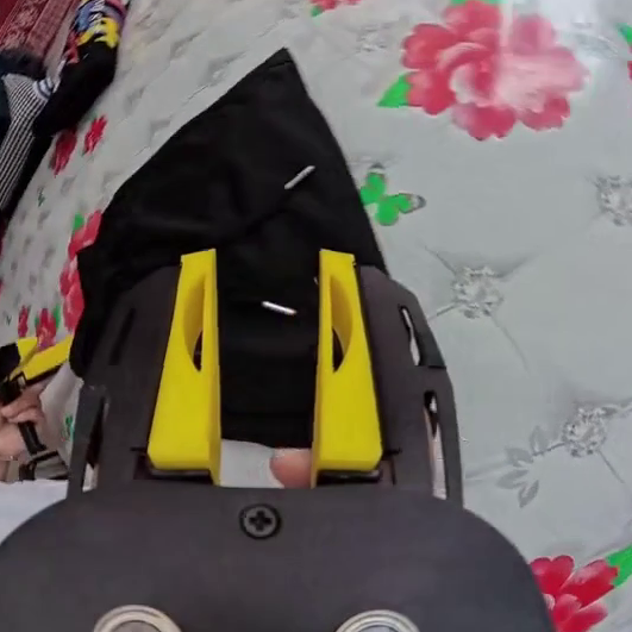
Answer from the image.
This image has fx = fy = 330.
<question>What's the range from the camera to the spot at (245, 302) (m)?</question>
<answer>0.230 m</answer>
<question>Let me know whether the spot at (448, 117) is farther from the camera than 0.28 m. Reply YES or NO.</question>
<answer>NO</answer>
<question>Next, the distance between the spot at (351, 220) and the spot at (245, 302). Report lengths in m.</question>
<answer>0.092 m</answer>
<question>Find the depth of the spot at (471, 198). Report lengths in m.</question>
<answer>0.178 m</answer>
